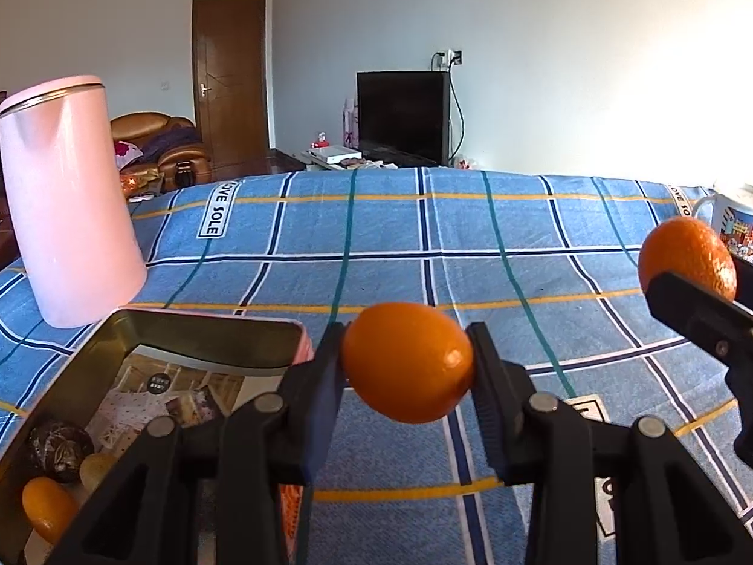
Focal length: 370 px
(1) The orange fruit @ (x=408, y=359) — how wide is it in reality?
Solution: About 3.8 centimetres.
